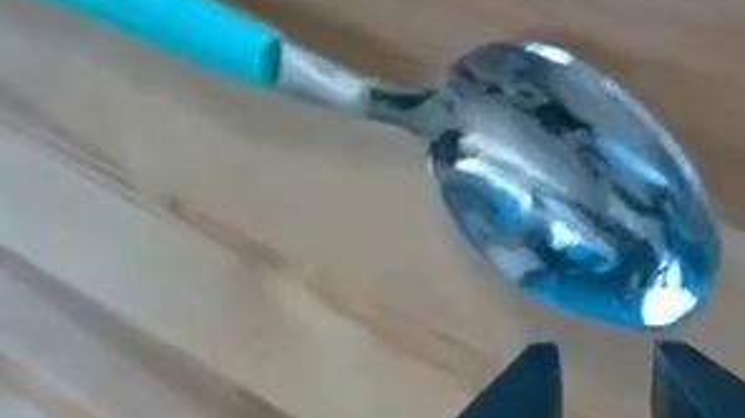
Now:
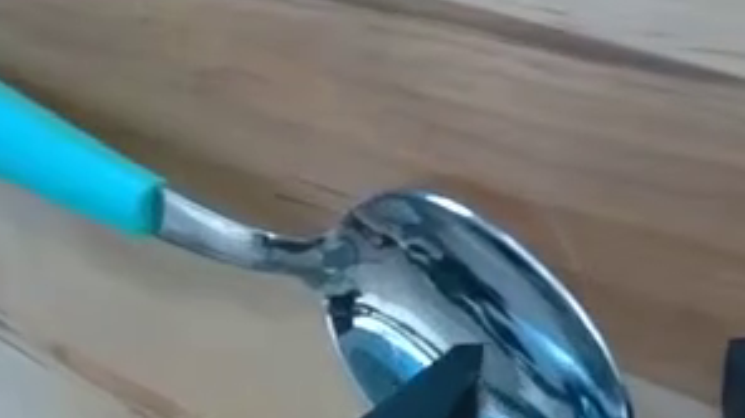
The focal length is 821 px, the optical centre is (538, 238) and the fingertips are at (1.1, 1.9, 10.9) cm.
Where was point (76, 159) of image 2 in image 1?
[204, 12]
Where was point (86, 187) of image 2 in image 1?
[214, 38]
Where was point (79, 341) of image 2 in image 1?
[193, 196]
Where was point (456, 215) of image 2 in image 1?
[560, 62]
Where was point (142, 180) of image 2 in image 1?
[260, 34]
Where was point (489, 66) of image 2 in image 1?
out of view
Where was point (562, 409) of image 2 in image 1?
[651, 224]
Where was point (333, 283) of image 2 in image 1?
[440, 128]
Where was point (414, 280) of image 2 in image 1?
[517, 123]
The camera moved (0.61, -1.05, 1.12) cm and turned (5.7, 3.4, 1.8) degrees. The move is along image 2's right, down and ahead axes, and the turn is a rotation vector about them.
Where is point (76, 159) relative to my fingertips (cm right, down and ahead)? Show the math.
Match in image 1: (204, 12)
Lens distortion: small
Without the rotation = (204, 12) rotated by (-5.7, -3.4, -1.8) degrees = (148, 104)
Parallax in x = 148 - 76 = 72 px
Pixels from centre = 148 - 538 = -390 px
Depth = (focal length × move right - pixels from centre × move ahead) / parallax = (821 × 0.61 - (-390) × 1.12) / 72 = (500.81 - (-436.8)) / 72 = 937.61 / 72 = 13.0 cm
Right of the camera = (x - centre x) × depth / focal length = (76 - 538) × 13.0 / 821 = -7.3 cm
Down from the camera = (y - centre y) × depth / focal length = (159 - 238) × 13.0 / 821 = -1.3 cm
Offset = (right, down, depth) - fingertips = (-7.3, -1.3, 13.0) - (1.1, 1.9, 10.9) = (-8.4, -3.2, 2.1) cm
Would closing now pinch that exact spot? no
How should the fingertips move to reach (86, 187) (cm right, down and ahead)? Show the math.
Match in image 1: (214, 38)
Lens distortion: small
Without the rotation = (214, 38) rotated by (-5.7, -3.4, -1.8) degrees = (158, 130)
Parallax in x = 158 - 86 = 72 px
Pixels from centre = 158 - 538 = -380 px
Depth = (focal length × move right - pixels from centre × move ahead) / parallax = (821 × 0.61 - (-380) × 1.12) / 72 = (500.81 - (-425.6)) / 72 = 926.41 / 72 = 12.9 cm
Right of the camera = (x - centre x) × depth / focal length = (86 - 538) × 12.9 / 821 = -7.1 cm
Down from the camera = (y - centre y) × depth / focal length = (187 - 238) × 12.9 / 821 = -0.8 cm
Offset = (right, down, depth) - fingertips = (-7.1, -0.8, 12.9) - (1.1, 1.9, 10.9) = (-8.2, -2.7, 2.0) cm
Would closing now pinch that exact spot? no
